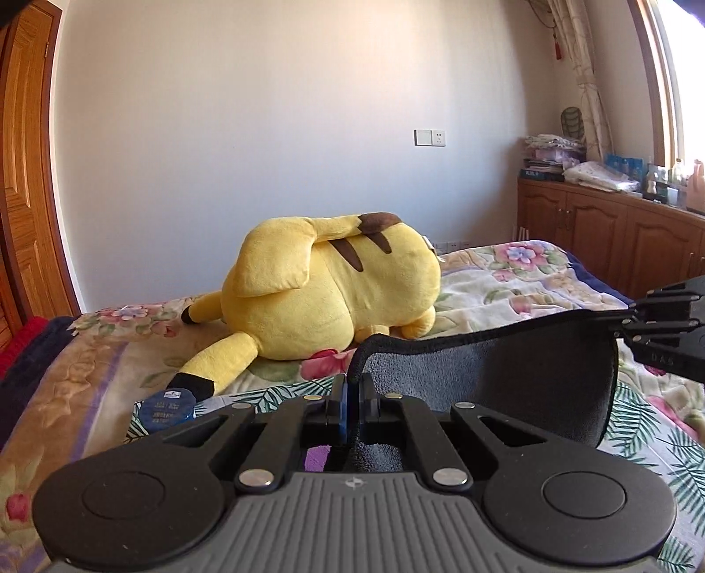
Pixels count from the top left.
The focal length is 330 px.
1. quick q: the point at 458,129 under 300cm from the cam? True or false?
true
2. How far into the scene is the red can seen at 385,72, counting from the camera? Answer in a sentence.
No red can in view, so I can't say.
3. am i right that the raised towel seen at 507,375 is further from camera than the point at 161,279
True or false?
false
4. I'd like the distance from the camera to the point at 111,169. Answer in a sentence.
The depth is 111.5cm.
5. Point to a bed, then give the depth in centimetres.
520,282, 76.8cm
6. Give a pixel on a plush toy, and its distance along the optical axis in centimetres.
335,300, 51.7cm
